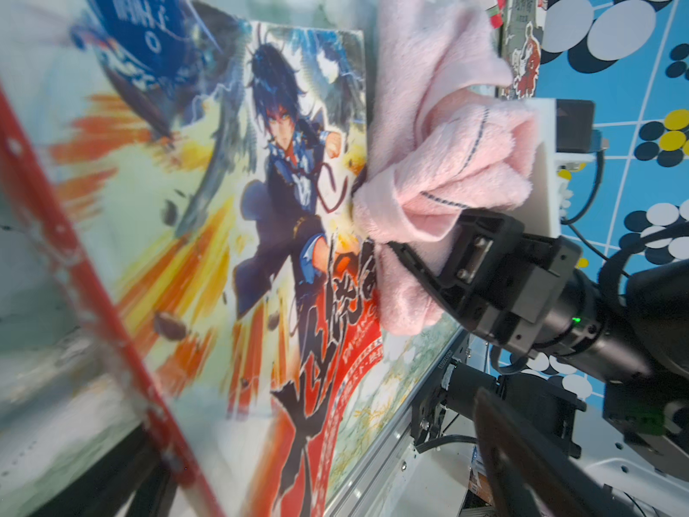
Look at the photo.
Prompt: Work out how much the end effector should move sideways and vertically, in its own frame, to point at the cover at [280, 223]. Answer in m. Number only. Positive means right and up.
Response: [-0.020, 0.040]

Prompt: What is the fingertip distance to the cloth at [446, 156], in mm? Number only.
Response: 120

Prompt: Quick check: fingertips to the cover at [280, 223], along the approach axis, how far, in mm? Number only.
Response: 50

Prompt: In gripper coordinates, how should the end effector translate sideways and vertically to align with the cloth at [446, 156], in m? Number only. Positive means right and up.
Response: [0.060, 0.059]

